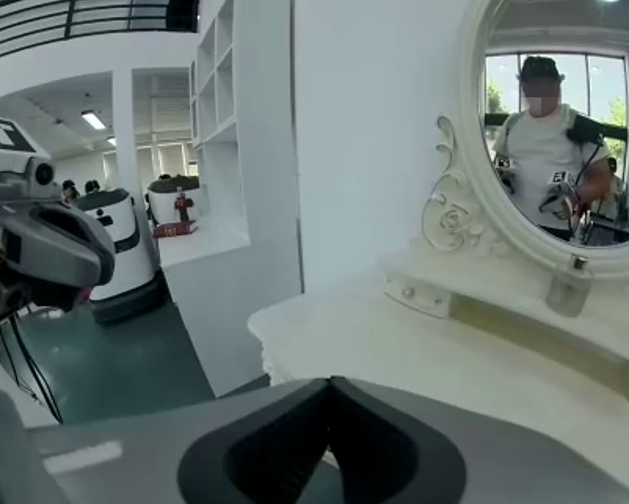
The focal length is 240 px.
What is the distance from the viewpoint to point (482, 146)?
0.416m

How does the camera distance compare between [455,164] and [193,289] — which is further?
[193,289]

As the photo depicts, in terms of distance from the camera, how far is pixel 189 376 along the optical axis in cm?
124.7

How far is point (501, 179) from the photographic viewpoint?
15.88 inches

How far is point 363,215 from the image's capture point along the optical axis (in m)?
0.817

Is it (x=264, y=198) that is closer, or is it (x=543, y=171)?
(x=543, y=171)

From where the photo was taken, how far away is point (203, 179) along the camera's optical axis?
1611 millimetres

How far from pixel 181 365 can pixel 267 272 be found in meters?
0.900

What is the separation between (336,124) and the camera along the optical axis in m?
0.823

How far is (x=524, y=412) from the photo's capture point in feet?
0.766

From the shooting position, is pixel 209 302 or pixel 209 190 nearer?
pixel 209 302

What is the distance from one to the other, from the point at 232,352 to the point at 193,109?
165.6cm

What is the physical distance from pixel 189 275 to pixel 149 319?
1353 millimetres

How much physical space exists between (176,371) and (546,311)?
1728mm

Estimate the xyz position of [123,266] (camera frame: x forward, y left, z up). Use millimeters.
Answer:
(1794, 1677, -100)

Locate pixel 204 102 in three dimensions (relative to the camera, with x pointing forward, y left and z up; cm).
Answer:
(136.9, 72.4, 97.6)

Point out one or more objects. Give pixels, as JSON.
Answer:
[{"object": "oval mirror", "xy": [592, 90]}]

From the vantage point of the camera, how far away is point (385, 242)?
0.756 m
